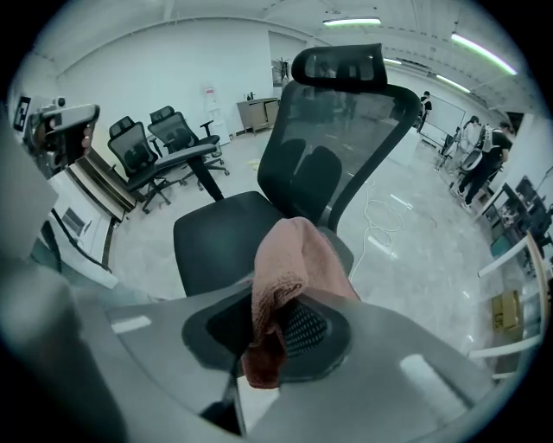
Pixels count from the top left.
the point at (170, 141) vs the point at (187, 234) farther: the point at (170, 141)
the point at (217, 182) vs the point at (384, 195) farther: the point at (217, 182)
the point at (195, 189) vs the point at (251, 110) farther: the point at (251, 110)
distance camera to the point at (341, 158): 0.34 metres
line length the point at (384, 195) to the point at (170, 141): 2.42 metres
